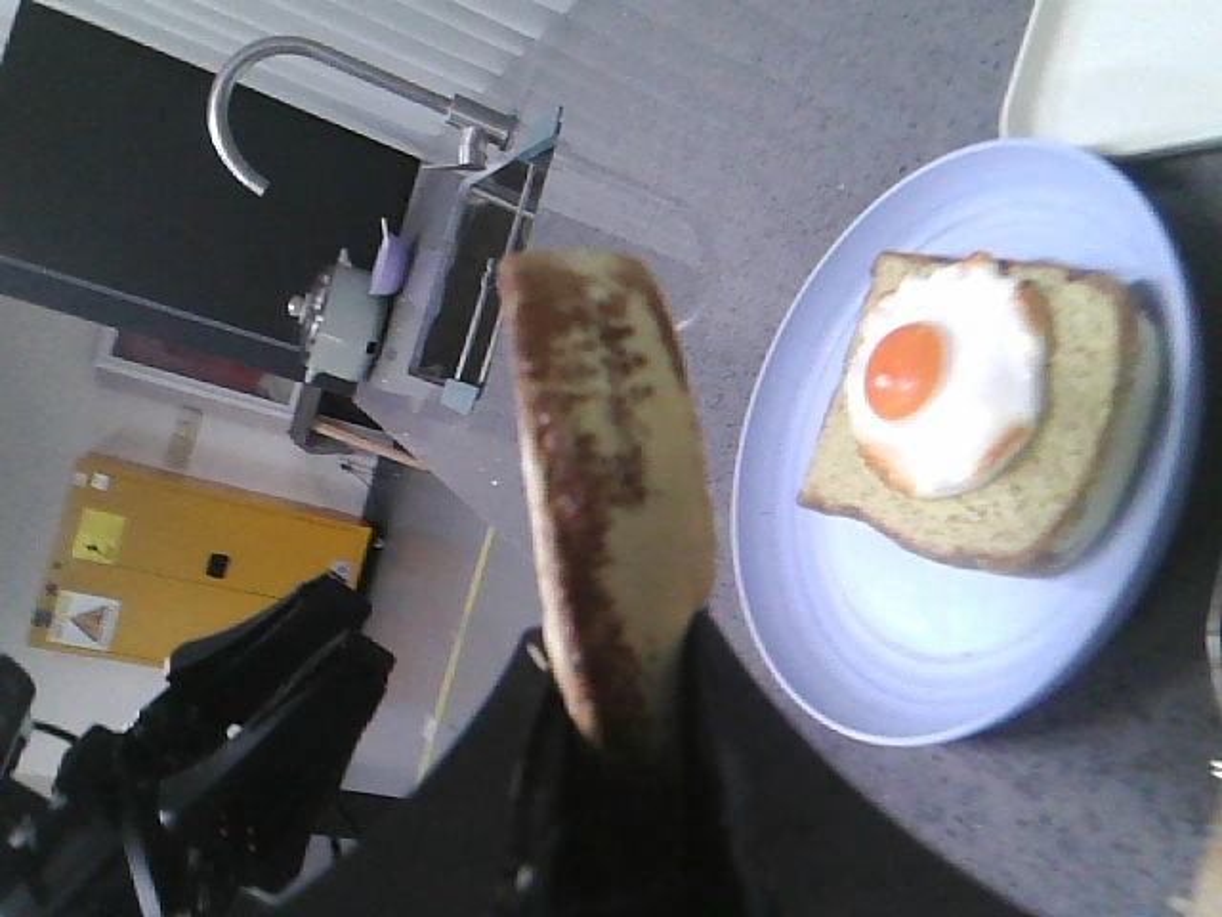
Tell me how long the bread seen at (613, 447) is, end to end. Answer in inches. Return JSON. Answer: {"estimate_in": 2.1}
